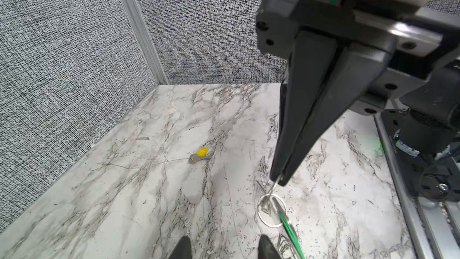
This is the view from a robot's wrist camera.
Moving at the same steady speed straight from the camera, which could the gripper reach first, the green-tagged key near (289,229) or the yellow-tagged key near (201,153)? the green-tagged key
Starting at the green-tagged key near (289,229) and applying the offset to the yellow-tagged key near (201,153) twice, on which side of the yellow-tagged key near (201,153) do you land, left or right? left
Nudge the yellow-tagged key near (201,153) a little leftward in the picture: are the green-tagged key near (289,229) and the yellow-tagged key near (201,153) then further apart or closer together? further apart
